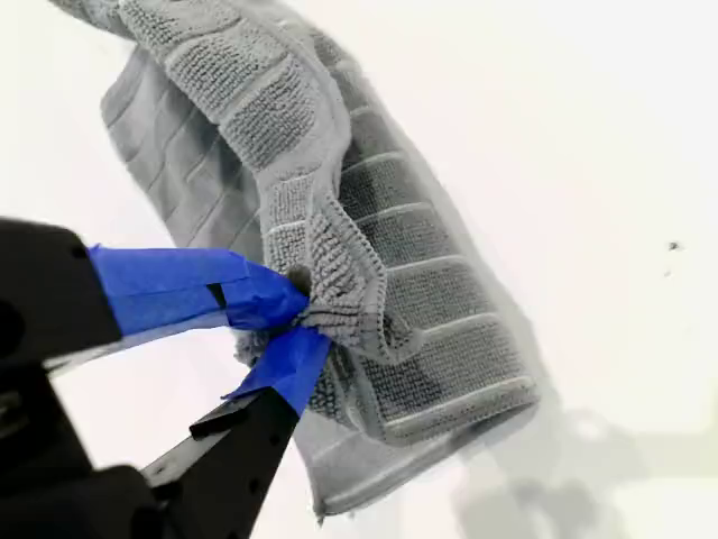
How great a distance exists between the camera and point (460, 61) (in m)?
0.213

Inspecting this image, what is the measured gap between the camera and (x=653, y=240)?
0.580 feet

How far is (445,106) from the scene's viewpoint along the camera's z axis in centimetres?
21.8

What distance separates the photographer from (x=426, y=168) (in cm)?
22.3

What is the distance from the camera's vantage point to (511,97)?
202mm

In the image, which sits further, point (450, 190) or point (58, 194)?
point (58, 194)

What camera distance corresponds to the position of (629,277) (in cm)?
18.2

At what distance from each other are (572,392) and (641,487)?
0.038 meters

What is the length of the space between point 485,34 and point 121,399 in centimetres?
33.3

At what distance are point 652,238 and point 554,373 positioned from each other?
0.200ft

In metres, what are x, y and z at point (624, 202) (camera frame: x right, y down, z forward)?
(0.093, -0.023, 0.181)

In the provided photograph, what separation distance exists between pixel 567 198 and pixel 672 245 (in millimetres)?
39

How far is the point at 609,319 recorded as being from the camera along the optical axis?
186 mm

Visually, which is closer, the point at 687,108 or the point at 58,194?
the point at 687,108

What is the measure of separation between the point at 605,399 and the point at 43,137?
17.26 inches

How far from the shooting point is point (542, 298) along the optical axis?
19.9 cm

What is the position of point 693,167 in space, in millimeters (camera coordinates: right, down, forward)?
(110, -33, 169)

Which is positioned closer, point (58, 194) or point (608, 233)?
point (608, 233)

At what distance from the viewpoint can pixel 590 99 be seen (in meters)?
0.185

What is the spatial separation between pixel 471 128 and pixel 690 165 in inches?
3.16

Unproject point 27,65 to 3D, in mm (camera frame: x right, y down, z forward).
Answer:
(-271, -164, 409)
